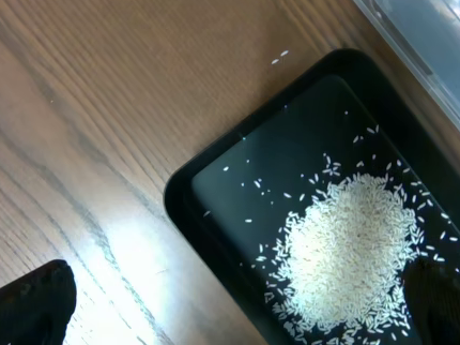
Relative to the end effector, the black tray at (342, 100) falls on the right.
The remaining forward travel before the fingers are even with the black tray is 8.2 in.
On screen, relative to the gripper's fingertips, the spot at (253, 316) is lower.
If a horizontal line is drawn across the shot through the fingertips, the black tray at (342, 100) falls above it.
